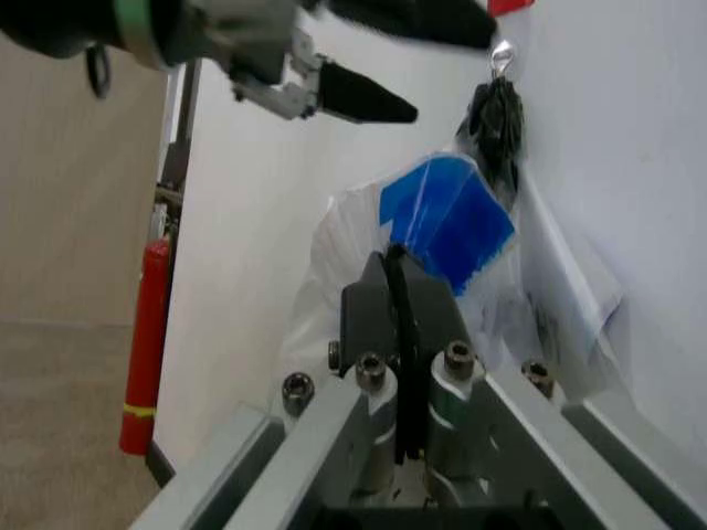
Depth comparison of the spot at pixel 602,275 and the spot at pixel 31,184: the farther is the spot at pixel 31,184.
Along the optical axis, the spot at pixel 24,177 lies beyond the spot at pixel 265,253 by 106.0 centimetres.
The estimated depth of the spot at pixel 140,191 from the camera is 204.7 centimetres.
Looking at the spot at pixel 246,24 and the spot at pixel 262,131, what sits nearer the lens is the spot at pixel 246,24.
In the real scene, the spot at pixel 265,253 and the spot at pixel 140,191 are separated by 176.5 centimetres, point to point.
